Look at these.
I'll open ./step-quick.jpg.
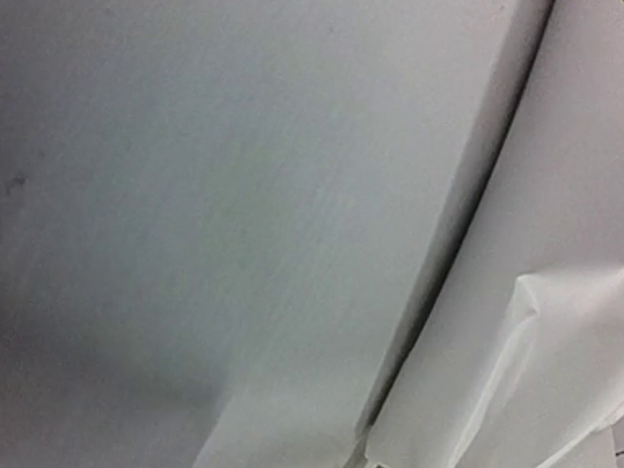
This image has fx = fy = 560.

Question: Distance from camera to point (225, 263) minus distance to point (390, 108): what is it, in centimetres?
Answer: -2.4 cm

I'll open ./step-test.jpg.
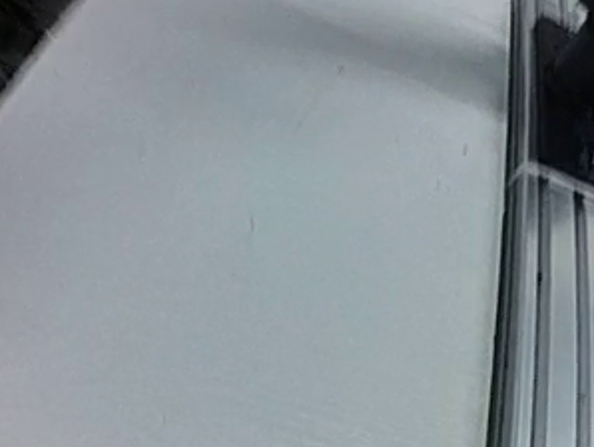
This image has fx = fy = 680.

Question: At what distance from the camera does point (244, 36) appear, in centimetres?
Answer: 44.9 cm

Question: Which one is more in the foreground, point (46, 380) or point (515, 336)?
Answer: point (46, 380)

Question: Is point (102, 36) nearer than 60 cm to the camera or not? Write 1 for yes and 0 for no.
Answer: 1

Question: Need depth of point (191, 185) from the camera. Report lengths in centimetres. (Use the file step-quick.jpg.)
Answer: 6.5 cm

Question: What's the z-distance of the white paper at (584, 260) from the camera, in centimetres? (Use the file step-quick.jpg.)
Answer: 17.7 cm

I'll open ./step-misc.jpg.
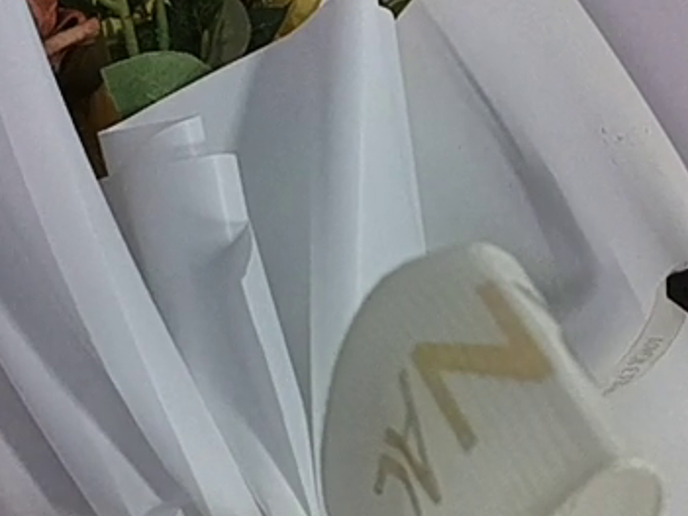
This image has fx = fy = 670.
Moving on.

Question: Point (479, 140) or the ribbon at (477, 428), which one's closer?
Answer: the ribbon at (477, 428)

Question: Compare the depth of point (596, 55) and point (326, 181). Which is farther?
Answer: point (596, 55)

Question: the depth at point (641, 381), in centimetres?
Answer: 41.3 cm

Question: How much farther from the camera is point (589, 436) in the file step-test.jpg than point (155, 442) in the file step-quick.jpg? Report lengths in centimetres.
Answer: 24.9 cm

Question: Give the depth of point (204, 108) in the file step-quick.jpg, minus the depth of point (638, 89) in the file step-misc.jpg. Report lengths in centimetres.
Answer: -62.4 cm

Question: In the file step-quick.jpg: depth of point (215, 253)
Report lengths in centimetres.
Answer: 7.6 cm

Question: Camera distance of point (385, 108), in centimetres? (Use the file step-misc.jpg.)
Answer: 18.1 cm

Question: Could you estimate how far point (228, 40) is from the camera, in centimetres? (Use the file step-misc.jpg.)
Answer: 22.5 cm

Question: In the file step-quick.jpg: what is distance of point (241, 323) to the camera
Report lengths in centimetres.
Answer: 9.1 cm

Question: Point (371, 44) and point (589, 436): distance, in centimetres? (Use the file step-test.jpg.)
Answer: 31.2 cm

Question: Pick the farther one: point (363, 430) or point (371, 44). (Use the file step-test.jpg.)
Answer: point (371, 44)

